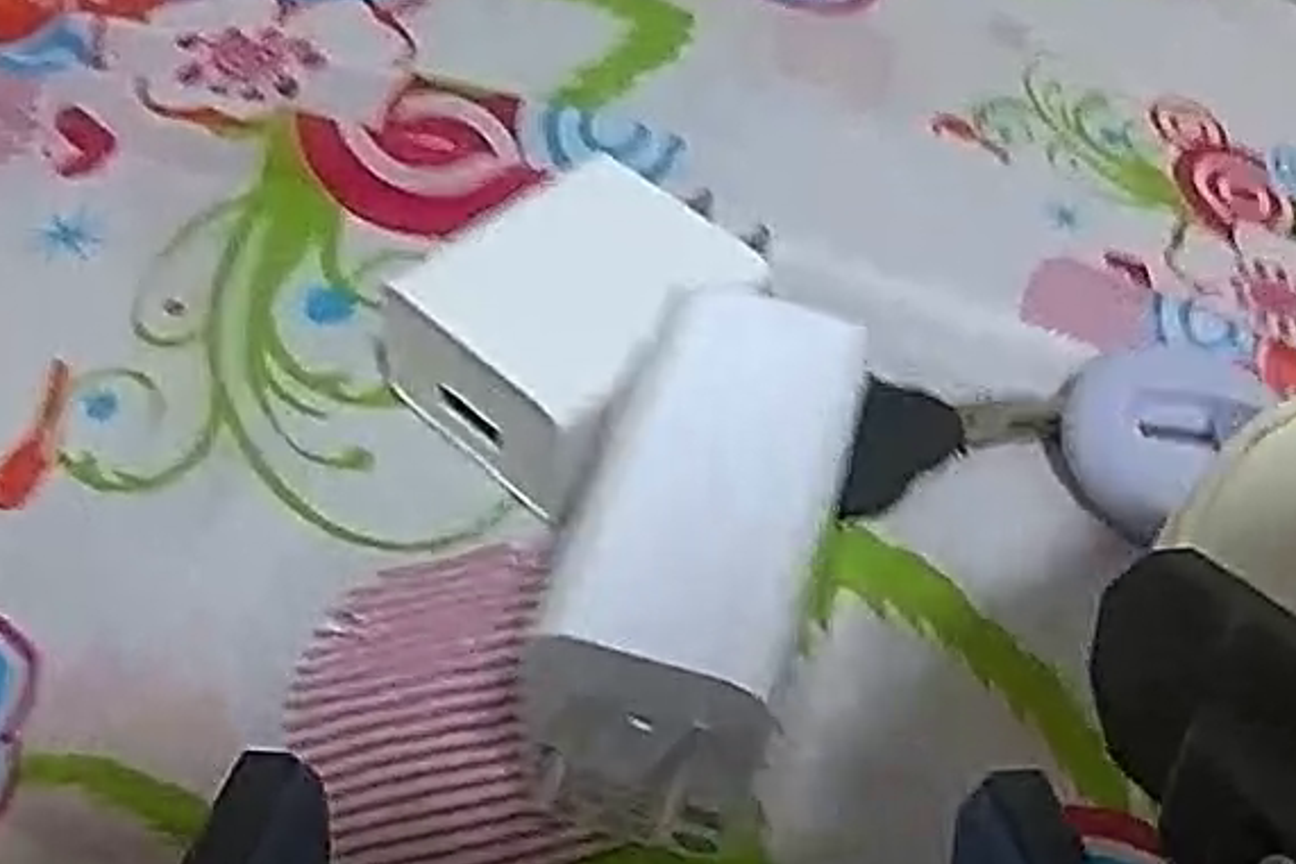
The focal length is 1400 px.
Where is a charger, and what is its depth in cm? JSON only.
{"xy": [670, 617], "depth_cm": 15.1}
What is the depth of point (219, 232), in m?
0.242
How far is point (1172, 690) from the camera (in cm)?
10.0
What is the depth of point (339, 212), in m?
0.247
